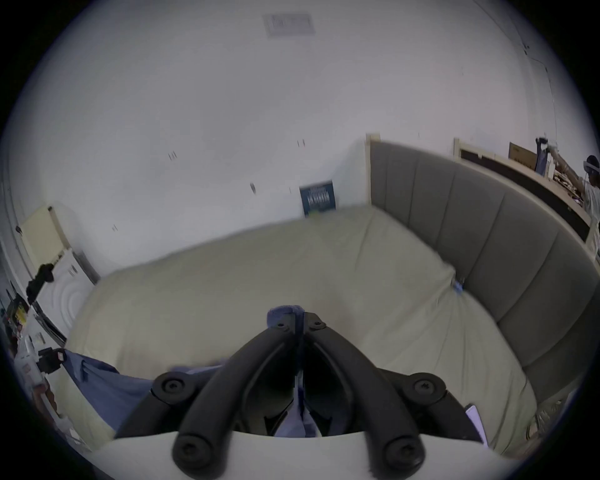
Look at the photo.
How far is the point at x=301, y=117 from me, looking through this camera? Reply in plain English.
From where the picture was taken, the point at x=301, y=117 is about 685 mm away.
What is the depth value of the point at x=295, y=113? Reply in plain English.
The point at x=295, y=113 sits 669 mm from the camera.
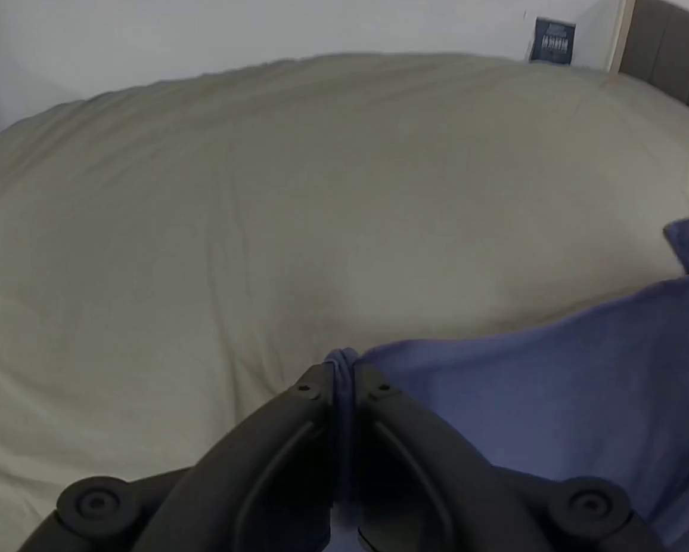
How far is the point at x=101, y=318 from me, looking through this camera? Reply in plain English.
From where the picture was taken, the point at x=101, y=318 is about 255 mm away.
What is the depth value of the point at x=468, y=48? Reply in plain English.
The point at x=468, y=48 sits 770 mm from the camera.
